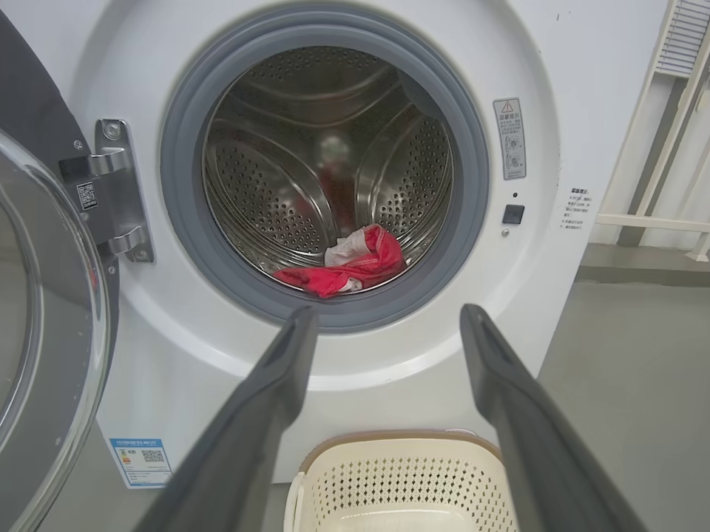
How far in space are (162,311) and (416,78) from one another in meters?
0.403

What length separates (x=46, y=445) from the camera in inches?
12.09

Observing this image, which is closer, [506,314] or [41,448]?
[41,448]

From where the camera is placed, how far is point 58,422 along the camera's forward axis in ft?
1.005

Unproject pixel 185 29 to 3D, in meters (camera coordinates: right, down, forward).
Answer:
(-0.154, -0.216, 0.345)

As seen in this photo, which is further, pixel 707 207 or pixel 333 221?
pixel 707 207

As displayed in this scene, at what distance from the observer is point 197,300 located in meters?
0.470

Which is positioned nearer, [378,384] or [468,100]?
[468,100]

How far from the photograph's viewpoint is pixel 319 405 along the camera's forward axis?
0.531m

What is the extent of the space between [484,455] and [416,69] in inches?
20.45

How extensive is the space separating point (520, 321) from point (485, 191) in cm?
18.6

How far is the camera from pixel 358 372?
515mm

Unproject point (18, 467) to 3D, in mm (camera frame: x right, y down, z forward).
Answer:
(-281, 168, 300)

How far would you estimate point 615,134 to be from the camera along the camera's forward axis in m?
0.361

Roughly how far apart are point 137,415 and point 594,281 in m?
1.557

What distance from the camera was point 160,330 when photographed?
472 millimetres

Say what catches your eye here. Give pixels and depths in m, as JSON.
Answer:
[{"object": "perforated steel drum", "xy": [298, 147], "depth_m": 0.735}]

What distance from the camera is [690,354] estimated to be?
0.968 m
